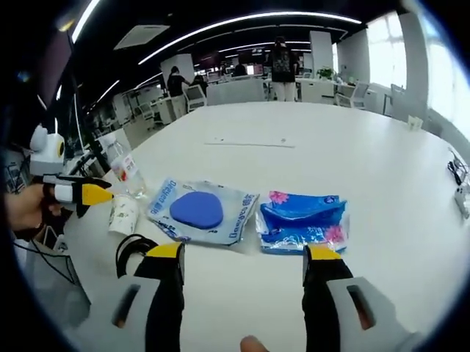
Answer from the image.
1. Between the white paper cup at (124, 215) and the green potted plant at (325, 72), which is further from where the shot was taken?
the green potted plant
